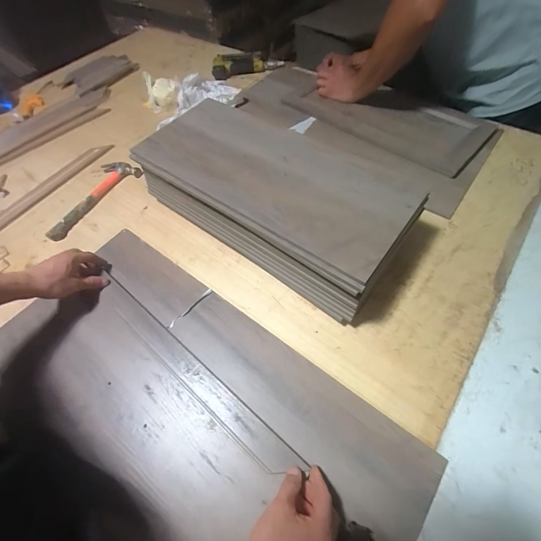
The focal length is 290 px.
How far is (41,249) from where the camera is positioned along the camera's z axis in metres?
0.664

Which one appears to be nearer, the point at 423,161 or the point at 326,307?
the point at 326,307

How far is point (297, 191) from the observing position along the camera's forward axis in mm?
512

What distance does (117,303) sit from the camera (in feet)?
1.782

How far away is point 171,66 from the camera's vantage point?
1105 millimetres

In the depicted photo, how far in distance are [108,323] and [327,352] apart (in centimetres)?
39.7

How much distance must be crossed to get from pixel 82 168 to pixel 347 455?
2.954 ft

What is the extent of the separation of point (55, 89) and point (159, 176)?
32.70 inches

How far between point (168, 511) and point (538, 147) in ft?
3.578

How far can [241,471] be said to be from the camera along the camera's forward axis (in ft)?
1.299

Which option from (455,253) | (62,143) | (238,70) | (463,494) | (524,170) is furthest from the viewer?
(238,70)

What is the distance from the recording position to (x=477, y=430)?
1.353 feet

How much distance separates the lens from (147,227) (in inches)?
26.04

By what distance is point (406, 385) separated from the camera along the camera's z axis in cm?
45.4

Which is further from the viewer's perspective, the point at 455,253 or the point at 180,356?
the point at 455,253

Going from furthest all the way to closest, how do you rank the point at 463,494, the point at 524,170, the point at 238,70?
1. the point at 238,70
2. the point at 524,170
3. the point at 463,494

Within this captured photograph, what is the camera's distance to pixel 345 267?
0.413m

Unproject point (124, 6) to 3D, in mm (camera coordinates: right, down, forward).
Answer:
(-1046, -1886, 2055)

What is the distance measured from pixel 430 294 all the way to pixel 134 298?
559mm

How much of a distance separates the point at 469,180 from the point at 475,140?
133mm

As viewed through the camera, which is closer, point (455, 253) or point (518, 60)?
point (455, 253)

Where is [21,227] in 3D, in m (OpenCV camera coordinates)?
(-0.589, -0.102, 0.680)

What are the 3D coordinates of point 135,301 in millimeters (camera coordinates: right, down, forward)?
(-257, 59, 551)
